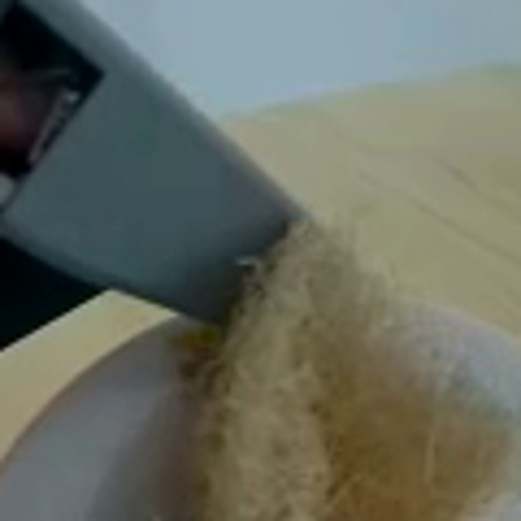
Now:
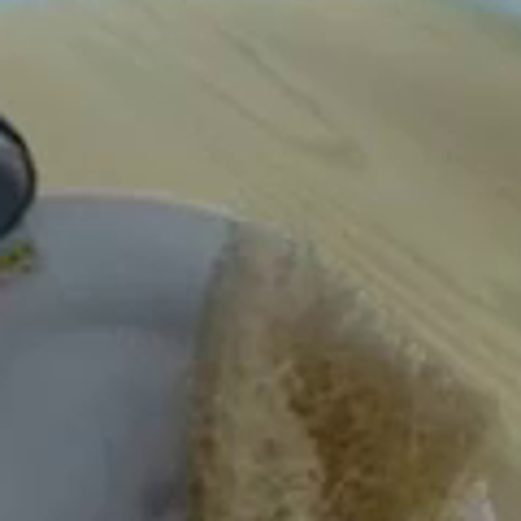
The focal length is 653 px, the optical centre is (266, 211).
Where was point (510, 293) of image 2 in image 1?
out of view
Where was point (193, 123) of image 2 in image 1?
[421, 247]
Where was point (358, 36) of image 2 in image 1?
out of view
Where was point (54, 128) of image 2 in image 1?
hidden
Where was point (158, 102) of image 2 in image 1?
[378, 224]
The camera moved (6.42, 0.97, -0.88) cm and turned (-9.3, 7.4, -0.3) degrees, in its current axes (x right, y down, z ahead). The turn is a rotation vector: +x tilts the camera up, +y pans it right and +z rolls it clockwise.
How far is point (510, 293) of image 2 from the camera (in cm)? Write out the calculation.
Same point in image 1: out of view, so can't triangulate
Depth ≈ 22.2 cm
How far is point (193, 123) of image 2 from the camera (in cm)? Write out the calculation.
Same point in image 1: (421, 247)
Lens distortion: small
Without the rotation = (421, 247) rotated by (9.3, -7.4, 0.3) degrees = (334, 142)
Parallax in x = 334 - 193 = 141 px
Pixels from centre = 334 - 266 = 68 px
Depth = (focal length * move right - pixels from centre * move ahead) / parallax = (653 * 6.42 - 68 * (-0.88)) / 141 = (4192.26 - (-59.84)) / 141 = 4252.1 / 141 = 30.2 cm
